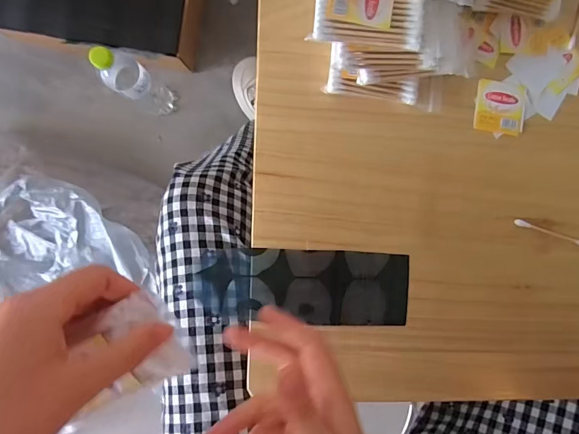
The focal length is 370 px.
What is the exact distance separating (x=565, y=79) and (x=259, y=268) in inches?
12.14

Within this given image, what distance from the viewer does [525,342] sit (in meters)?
0.30

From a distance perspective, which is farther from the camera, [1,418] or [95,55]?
[95,55]

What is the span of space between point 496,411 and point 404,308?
0.593 feet

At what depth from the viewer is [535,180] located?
0.30 metres

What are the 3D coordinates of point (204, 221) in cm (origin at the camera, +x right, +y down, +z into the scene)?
(-7.3, 0.4, 35.3)

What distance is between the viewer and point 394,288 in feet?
1.00

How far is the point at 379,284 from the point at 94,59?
56.4 centimetres

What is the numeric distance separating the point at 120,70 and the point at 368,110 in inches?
22.71

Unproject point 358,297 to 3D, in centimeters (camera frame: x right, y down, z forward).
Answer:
(5.9, 6.8, 30.4)

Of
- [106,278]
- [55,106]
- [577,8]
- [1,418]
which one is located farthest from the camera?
[55,106]

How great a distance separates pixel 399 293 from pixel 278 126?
0.555 feet

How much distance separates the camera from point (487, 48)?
0.30 meters

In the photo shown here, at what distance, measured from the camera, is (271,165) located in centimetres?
30.5

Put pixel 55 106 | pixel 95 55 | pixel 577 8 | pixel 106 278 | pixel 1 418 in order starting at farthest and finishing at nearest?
pixel 55 106 > pixel 95 55 > pixel 577 8 > pixel 106 278 > pixel 1 418

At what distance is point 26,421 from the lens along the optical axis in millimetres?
183

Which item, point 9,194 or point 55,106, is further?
point 55,106

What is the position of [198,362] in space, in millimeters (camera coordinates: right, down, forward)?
(-72, 122, 326)

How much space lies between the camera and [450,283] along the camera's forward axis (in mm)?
298

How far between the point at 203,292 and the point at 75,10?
679mm

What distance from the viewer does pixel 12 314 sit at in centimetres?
19.6

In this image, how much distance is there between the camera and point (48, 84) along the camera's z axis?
86.3 cm

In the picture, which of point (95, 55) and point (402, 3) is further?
point (95, 55)
